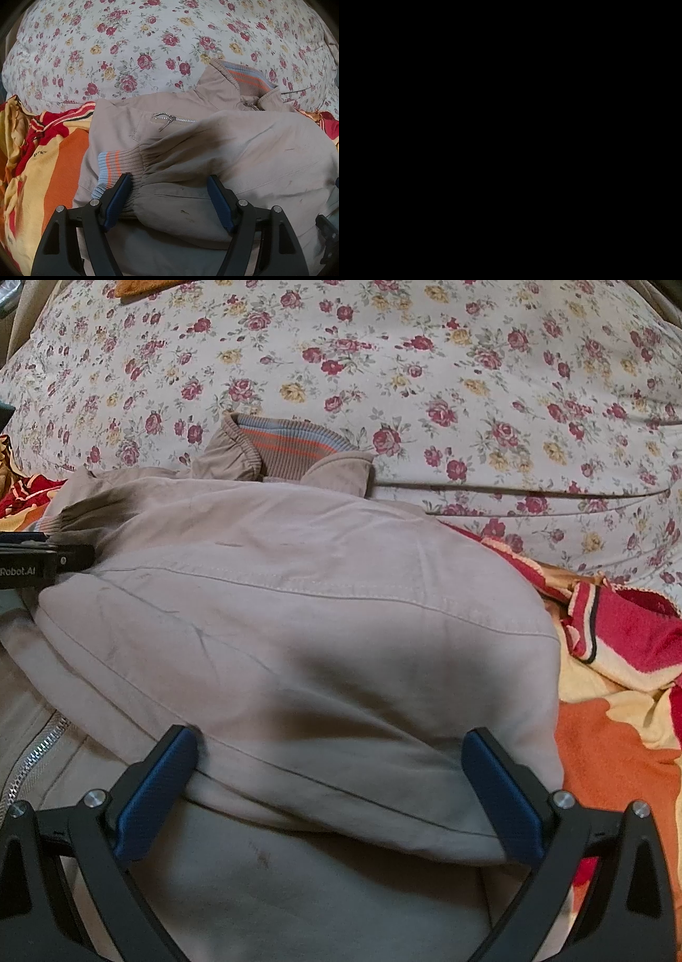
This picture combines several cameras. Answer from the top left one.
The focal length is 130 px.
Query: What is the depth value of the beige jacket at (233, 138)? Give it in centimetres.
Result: 12.1 cm from the camera.
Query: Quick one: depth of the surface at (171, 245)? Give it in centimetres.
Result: About 7.8 cm from the camera.
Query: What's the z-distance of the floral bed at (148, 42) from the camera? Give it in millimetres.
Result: Approximately 174 mm.
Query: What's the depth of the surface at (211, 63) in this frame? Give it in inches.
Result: It's 7.1 in away.
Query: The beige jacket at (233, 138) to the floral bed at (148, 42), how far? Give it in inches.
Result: The distance is about 7.9 in.
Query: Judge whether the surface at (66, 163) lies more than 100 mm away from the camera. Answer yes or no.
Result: yes
